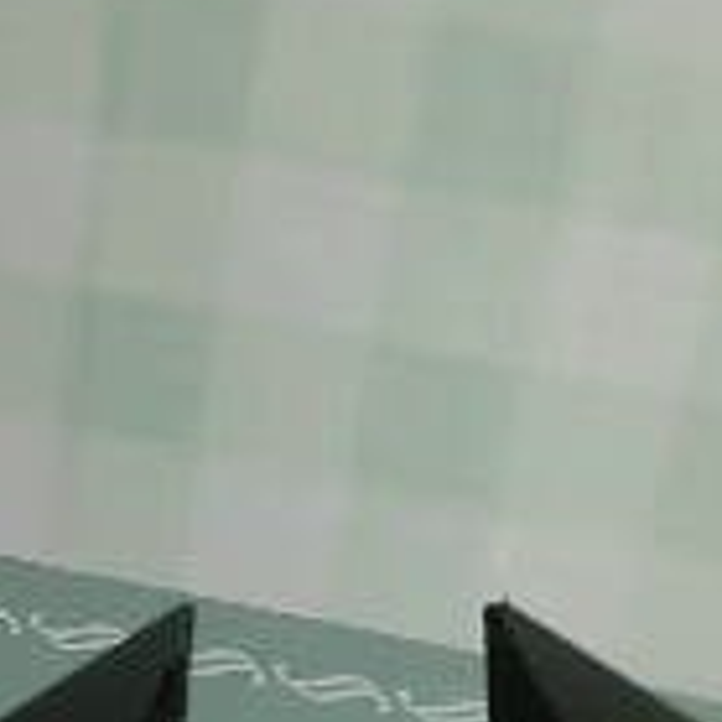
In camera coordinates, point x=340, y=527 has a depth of 320mm.
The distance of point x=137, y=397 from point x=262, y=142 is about 76mm.
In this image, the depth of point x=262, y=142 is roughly 300mm.
